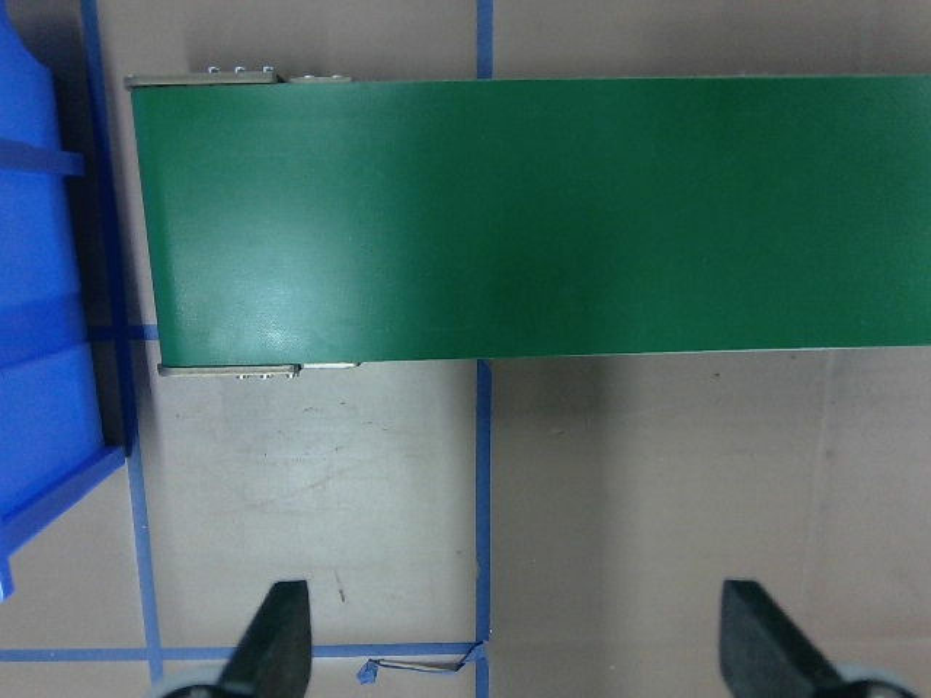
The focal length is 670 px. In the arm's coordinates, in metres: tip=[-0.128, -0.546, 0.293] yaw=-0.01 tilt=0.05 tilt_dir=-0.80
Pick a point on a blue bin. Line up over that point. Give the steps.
Blue bin: at (56, 457)
Spot straight below the gripper: (474, 370)
Offset right in the image ≈ -0.251 m
Offset up in the image ≈ -0.036 m
Image right, in the arm's axes = (cos(yaw), sin(yaw)) = (cos(-0.01), sin(-0.01)) = (1.000, -0.010)
Image up, in the arm's axes = (-sin(yaw), cos(yaw)) = (0.010, 1.000)
Move = offset right × image right + offset up × image up = -0.251 × (1.000, -0.010) + (-0.036) × (0.010, 1.000) = (-0.251, -0.033) m
Target = tip + move = (-0.128, -0.546) + (-0.251, -0.033) = (-0.379, -0.579) m
Length of the move = √((-0.251)² + (-0.033)²) = 0.253 m
Lined up already (within 0.02 m)? 0.253 ≥ 0.02, so no
